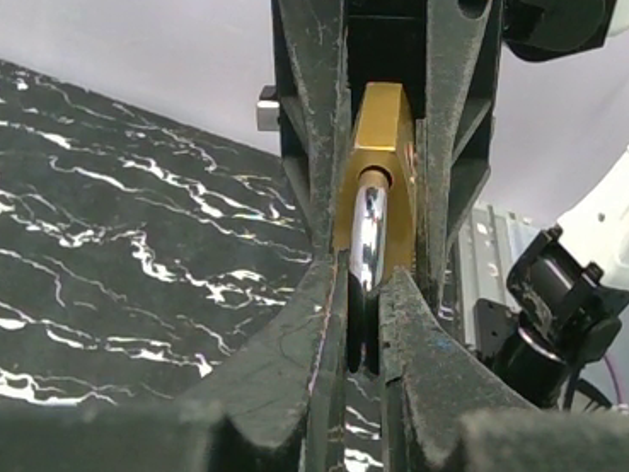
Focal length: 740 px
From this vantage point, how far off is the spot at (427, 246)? In camera coordinates, the spot at (427, 246) has a depth of 17.5 centimetres.
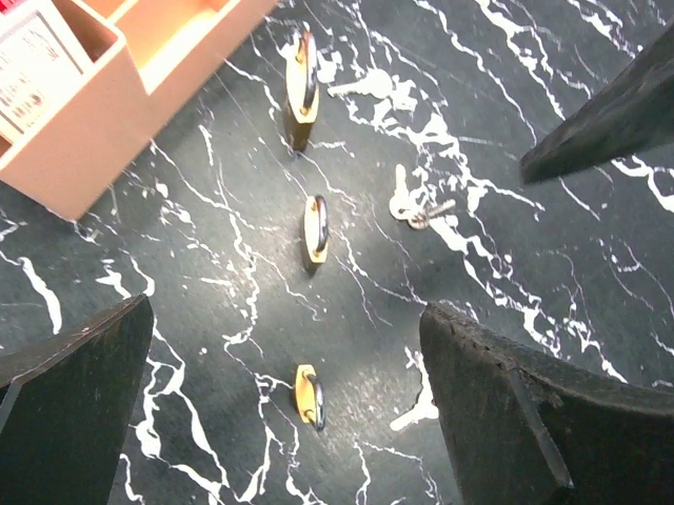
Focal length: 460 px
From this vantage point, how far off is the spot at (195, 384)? In camera coordinates, the spot at (195, 384) has a depth of 25.6 centimetres.
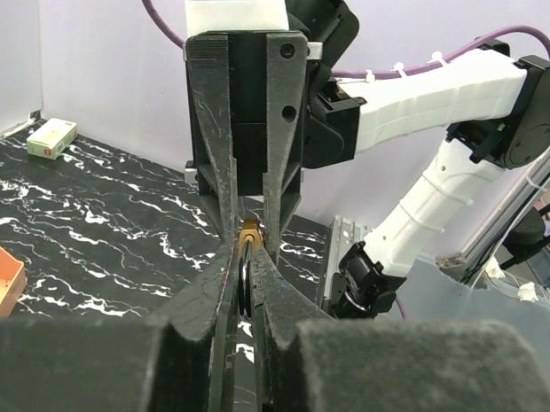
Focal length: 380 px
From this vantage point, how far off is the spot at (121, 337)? In camera coordinates, the spot at (121, 337) has a depth of 3.2 centimetres.
